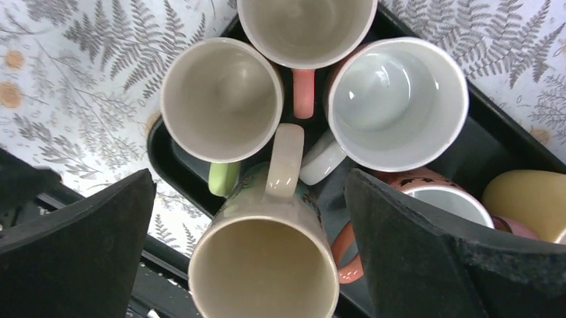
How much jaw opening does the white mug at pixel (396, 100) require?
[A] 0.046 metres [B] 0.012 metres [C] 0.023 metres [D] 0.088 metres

D

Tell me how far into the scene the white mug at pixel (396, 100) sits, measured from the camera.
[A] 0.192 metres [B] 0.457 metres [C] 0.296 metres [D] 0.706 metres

C

